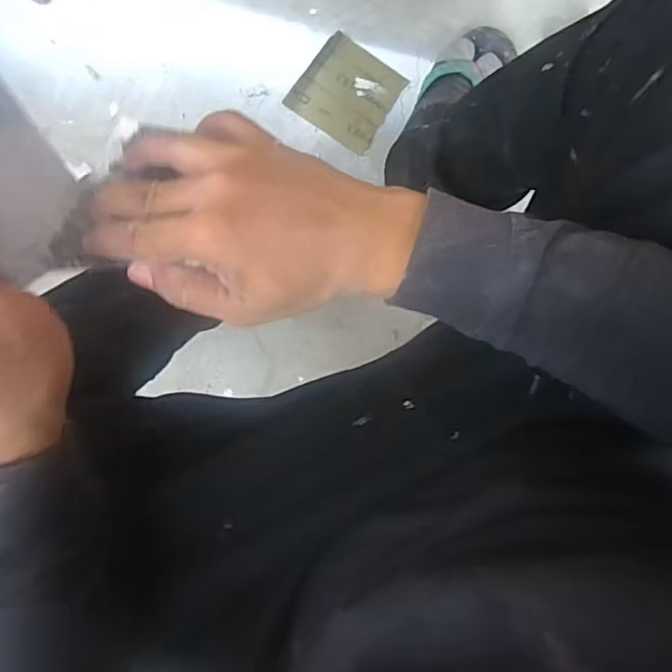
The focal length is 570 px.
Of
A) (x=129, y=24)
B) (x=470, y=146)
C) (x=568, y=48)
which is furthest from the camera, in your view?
(x=129, y=24)

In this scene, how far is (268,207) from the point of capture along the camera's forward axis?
0.264 metres

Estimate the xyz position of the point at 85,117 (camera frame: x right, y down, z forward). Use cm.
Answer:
(-30.3, -26.5, 65.8)

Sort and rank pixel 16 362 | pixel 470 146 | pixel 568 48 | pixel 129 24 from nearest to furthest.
pixel 16 362 < pixel 568 48 < pixel 470 146 < pixel 129 24

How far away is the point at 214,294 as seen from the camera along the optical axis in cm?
28.9

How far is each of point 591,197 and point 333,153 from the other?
1.312 feet

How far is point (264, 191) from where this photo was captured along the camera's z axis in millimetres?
264

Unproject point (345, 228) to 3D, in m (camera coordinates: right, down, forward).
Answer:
(0.005, -0.055, 0.279)

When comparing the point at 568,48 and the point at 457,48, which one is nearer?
the point at 568,48

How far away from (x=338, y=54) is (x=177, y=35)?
0.635 feet

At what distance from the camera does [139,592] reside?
0.363 m

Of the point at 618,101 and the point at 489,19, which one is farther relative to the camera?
the point at 489,19

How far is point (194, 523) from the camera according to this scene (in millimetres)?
379

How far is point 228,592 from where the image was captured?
0.392 metres

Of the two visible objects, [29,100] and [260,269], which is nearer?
[260,269]

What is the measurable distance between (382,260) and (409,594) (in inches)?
6.18

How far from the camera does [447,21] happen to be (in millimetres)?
630

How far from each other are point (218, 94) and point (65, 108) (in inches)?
7.20

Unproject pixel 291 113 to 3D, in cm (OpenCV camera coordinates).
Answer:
(-5.5, -27.6, 66.4)

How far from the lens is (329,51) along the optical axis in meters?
0.638

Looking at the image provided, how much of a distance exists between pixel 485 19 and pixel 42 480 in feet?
2.126

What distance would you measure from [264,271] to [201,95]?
1.584 ft

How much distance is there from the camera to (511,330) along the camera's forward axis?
11.70 inches
